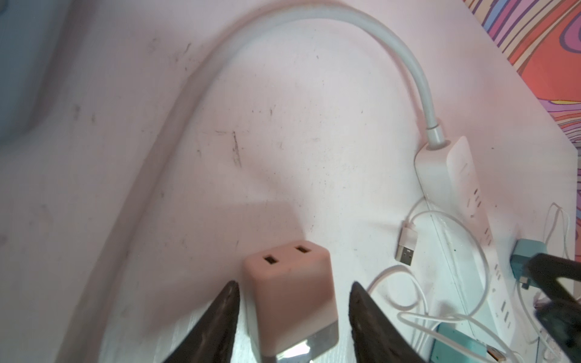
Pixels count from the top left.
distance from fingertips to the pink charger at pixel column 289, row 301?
About 0.2 in.
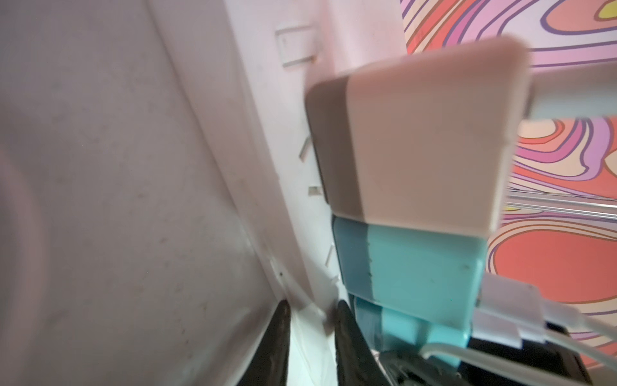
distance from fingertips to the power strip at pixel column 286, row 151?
About 2.7 in.
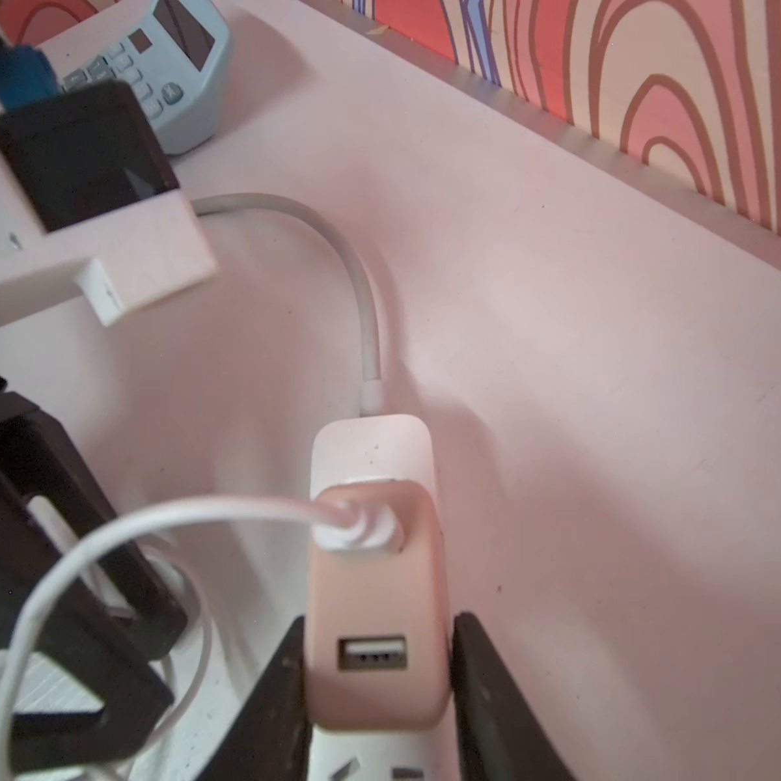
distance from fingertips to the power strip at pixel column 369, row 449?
About 2.3 in.
